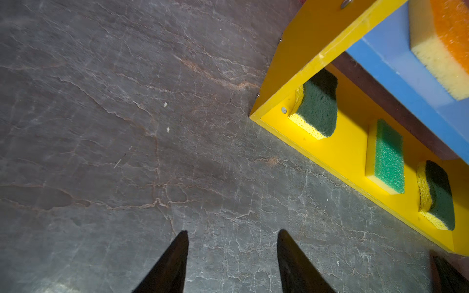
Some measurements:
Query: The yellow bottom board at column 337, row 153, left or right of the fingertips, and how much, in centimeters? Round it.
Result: To line the gripper up with the yellow bottom board at column 337, row 153, it needs to move 18cm to the right.
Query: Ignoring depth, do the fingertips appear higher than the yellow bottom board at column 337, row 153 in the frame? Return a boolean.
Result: False.
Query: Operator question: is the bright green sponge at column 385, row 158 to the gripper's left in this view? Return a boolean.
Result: false
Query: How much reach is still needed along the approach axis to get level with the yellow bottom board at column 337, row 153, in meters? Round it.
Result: The axial distance from the jaws to the yellow bottom board at column 337, row 153 is 0.18m.
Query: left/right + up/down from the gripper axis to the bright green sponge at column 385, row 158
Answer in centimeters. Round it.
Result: The sideways and vertical offset from the gripper's axis to the bright green sponge at column 385, row 158 is 27cm to the right and 6cm down.
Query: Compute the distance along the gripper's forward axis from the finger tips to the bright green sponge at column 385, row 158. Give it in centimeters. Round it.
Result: Along where the gripper points, the separation between its tips and the bright green sponge at column 385, row 158 is 18cm.
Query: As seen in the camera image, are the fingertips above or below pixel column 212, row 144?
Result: The fingertips appear below pixel column 212, row 144 in the camera image.
